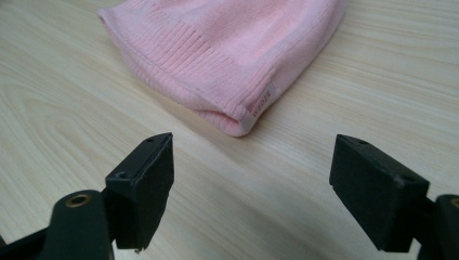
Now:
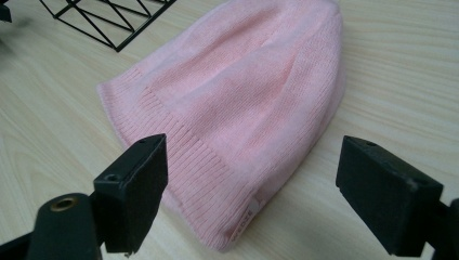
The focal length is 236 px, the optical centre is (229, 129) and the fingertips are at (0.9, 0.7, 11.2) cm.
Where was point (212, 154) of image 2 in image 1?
[224, 57]
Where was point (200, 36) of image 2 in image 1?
out of view
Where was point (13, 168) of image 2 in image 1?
[3, 98]
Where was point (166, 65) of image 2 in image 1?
out of view
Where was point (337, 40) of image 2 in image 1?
out of view
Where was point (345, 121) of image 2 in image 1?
[349, 33]
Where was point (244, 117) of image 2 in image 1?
[253, 27]
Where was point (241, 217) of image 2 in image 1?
[261, 94]
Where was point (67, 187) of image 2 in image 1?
[67, 109]
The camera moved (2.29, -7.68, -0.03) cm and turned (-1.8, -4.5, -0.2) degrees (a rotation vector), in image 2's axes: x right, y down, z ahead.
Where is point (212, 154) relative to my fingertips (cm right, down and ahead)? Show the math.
In image 1: (224, 57)
Lens distortion: small
Corrected for the turn = (224, 57) rotated by (1.8, 4.5, 0.2) degrees = (243, 49)
Parallax in y = 49 - 154 = -105 px
Pixels from centre = 49 - 129 = -80 px
Depth = (focal length × move down - pixels from centre × move ahead) / parallax = (236 × (-7.68) - (-80) × (-0.03)) / (-105) = (-1812.48 - 2.4) / (-105) = -1814.88 / (-105) = 17.3 cm
Right of the camera = (x - centre x) × depth / focal length = (212 - 229) × 17.3 / 236 = -1.2 cm
Down from the camera = (y - centre y) × depth / focal length = (154 - 129) × 17.3 / 236 = 1.8 cm
Offset = (right, down, depth) - fingertips = (-1.2, 1.8, 17.3) - (0.9, 0.7, 11.2) = (-2.1, 1.1, 6.1) cm
Between the fingers? no
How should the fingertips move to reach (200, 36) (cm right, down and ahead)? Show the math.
In image 1: out of view, so can't triangulate
Estimated depth ≈ 20.5 cm
Right of the camera = (x - centre x) × depth / focal length = (200 - 229) × 20.5 / 236 = -2.5 cm
Down from the camera = (y - centre y) × depth / focal length = (36 - 129) × 20.5 / 236 = -8.1 cm
Offset = (right, down, depth) - fingertips = (-2.5, -8.1, 20.5) - (0.9, 0.7, 11.2) = (-3.4, -8.8, 9.3) cm
Between the fingers? no
